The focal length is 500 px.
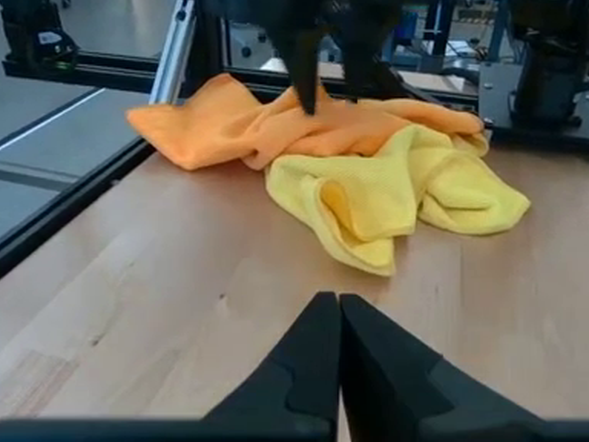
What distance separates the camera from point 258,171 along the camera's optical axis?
1.463 ft

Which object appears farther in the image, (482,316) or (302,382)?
(482,316)

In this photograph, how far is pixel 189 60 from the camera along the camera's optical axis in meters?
0.539

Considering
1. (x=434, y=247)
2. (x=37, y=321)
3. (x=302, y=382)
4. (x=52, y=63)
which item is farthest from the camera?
(x=52, y=63)

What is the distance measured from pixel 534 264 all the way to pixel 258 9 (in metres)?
0.246

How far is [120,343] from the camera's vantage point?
0.909 ft

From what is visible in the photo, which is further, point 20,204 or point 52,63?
point 20,204

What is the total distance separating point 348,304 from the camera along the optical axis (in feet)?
0.330

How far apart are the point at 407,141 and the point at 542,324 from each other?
162 mm

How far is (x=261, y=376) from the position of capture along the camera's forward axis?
2.77 inches

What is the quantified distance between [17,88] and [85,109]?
55.4 centimetres

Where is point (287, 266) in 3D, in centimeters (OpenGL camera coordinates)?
(-0.5, -3.0, -33.4)

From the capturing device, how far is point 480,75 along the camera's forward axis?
563 millimetres

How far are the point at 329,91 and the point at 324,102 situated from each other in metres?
0.147

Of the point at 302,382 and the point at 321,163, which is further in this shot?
the point at 321,163

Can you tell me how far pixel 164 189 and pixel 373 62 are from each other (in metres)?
0.197

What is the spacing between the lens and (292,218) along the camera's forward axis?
383 millimetres

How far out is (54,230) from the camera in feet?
1.215

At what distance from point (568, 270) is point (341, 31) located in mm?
225

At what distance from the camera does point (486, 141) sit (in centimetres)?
46.4

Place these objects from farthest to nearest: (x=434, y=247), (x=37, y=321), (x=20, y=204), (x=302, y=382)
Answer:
(x=20, y=204) → (x=434, y=247) → (x=37, y=321) → (x=302, y=382)

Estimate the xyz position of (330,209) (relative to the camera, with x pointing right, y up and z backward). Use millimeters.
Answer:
(24, 7, -334)

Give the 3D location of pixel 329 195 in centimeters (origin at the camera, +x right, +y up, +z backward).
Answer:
(2.3, 1.7, -33.5)
